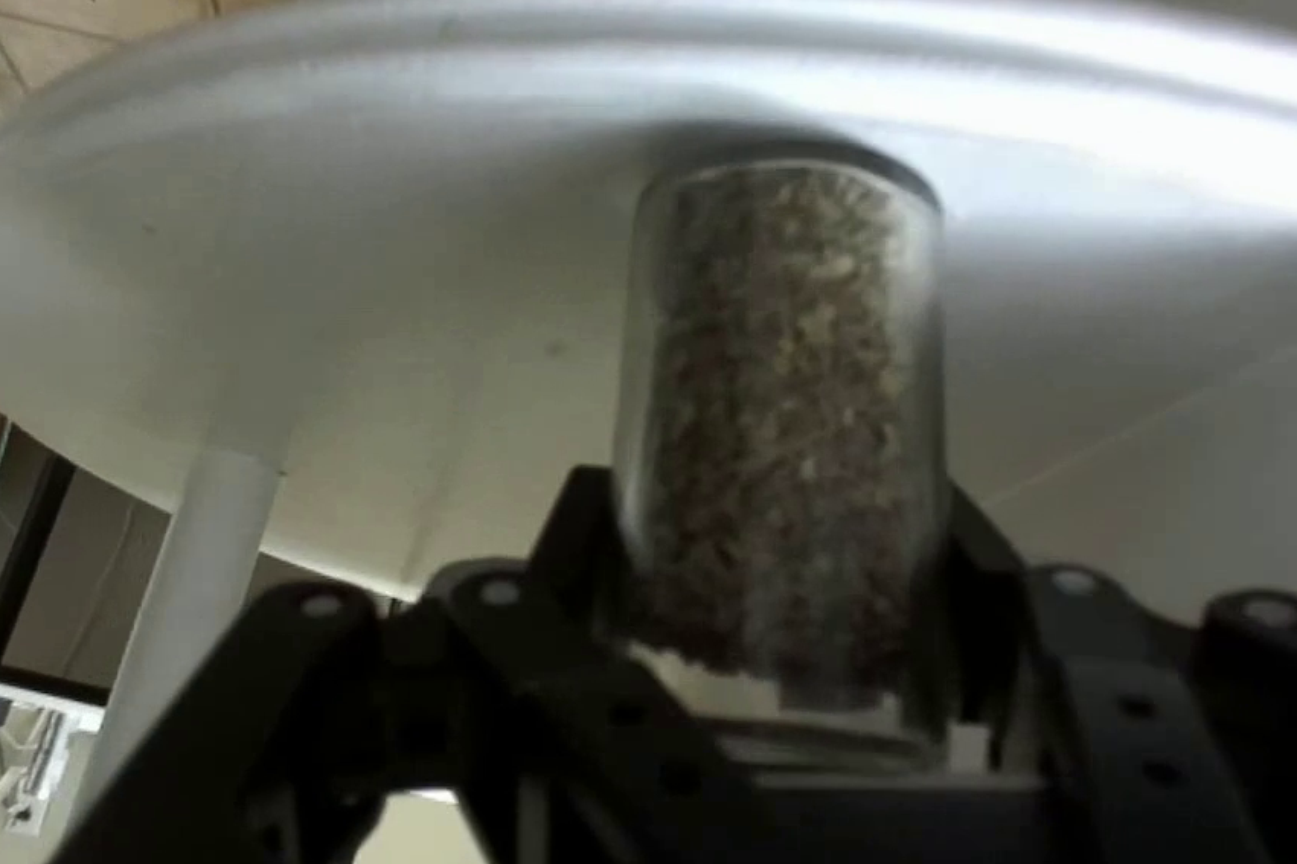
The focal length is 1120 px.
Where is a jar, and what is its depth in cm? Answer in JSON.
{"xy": [796, 413], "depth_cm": 13.7}
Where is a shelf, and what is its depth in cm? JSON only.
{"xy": [320, 308], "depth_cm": 23.6}
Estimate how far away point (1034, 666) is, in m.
0.106
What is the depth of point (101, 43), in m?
1.362
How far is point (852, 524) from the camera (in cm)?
13.3
